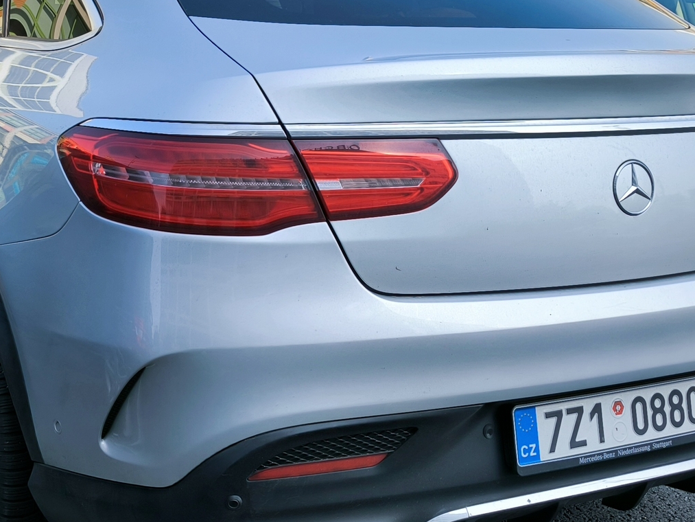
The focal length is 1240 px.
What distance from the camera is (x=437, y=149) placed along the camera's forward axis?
226 centimetres

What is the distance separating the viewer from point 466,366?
7.52 ft

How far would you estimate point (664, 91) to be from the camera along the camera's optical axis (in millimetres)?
2538

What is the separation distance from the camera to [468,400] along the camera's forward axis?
90.9 inches

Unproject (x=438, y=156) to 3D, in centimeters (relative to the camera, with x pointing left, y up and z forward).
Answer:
(-16, 19, 227)

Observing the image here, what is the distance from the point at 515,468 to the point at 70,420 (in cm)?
85

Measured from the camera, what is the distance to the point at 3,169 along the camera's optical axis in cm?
253

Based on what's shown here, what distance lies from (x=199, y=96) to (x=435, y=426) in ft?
2.42

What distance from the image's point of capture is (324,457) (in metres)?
2.23

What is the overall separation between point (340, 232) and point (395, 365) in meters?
0.26

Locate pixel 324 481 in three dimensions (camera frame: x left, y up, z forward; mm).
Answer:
(43, -398, 2233)

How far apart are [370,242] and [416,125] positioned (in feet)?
0.76

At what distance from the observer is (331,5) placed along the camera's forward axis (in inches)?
105

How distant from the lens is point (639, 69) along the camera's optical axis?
8.22ft

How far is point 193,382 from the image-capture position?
2.16m

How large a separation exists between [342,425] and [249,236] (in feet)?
1.22

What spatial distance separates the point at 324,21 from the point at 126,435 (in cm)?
94

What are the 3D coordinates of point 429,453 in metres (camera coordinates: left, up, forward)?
(-0.15, -0.36, 2.31)
